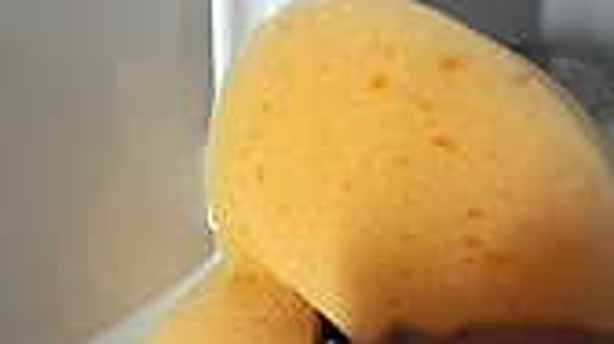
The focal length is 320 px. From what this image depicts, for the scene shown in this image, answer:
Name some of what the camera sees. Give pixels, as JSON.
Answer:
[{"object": "sponge", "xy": [392, 173]}]

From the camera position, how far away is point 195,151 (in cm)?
19.9
